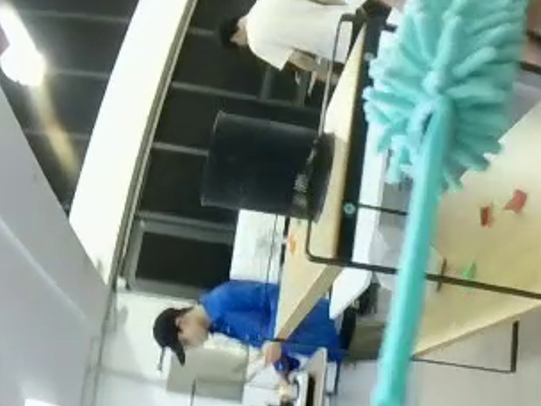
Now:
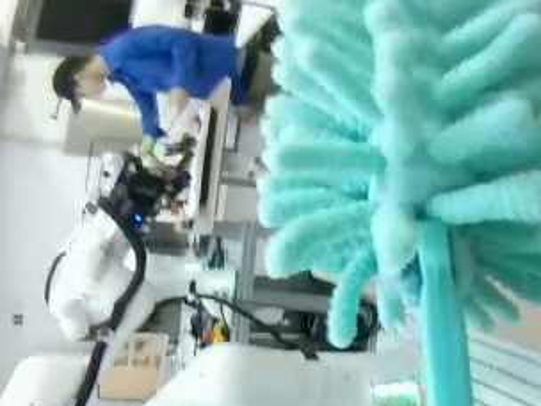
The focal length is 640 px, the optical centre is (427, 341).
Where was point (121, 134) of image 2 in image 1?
[223, 374]
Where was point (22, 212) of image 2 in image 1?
out of view
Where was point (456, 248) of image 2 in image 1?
out of view
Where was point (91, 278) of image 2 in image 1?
out of view
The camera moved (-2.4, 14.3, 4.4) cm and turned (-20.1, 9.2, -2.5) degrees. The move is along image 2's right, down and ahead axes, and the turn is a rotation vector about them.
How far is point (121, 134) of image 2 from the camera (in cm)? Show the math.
Same point in image 1: (223, 374)
Lens distortion: too large to triangulate
Estimated depth ≈ 524.5 cm
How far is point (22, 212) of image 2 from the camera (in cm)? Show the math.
Same point in image 1: out of view, so can't triangulate
Estimated depth ≈ 503.4 cm
